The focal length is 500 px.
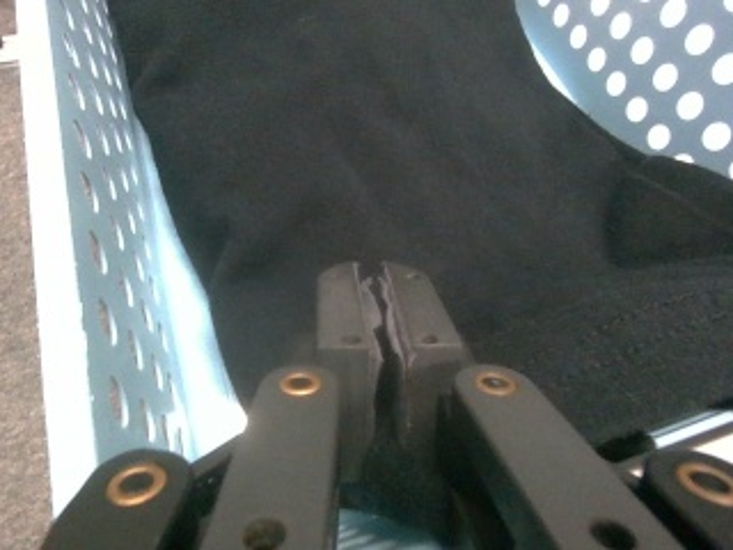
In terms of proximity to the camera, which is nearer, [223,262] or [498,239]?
[223,262]

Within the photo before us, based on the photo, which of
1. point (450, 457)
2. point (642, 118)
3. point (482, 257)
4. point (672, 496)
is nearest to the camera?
point (672, 496)

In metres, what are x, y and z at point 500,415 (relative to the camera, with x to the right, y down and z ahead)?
(0.017, 0.018, 0.067)

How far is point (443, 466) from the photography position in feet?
0.259

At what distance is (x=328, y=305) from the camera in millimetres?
92

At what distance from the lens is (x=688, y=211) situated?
7.35 inches

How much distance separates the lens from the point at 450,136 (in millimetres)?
206

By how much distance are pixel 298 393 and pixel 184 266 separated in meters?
0.117

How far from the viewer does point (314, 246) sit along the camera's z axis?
16.8cm

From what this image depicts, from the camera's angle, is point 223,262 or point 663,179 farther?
point 663,179

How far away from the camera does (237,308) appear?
0.519 feet

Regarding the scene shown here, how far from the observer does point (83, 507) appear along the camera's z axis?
0.051 metres

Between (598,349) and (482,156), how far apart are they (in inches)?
4.24

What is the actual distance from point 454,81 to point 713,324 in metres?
0.141

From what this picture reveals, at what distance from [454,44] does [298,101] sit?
0.270 ft

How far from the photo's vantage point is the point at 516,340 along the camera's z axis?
131 mm

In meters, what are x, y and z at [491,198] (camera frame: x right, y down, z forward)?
(0.048, -0.030, 0.197)

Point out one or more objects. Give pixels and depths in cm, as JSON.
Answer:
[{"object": "black cloth", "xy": [431, 173], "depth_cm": 19.6}]
